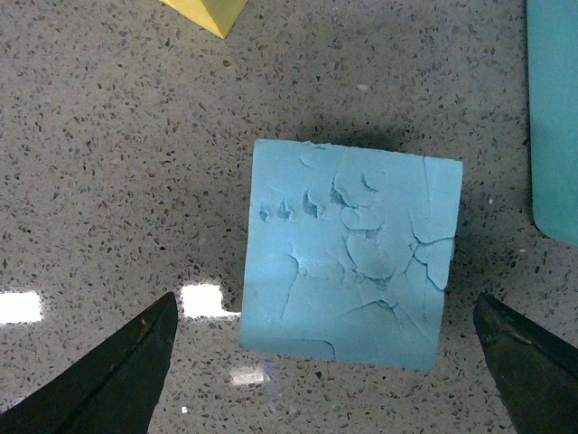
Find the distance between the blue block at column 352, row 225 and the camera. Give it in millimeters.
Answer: It's roughly 98 millimeters from the lens.
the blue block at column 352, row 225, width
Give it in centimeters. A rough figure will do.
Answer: It measures about 5 centimeters.
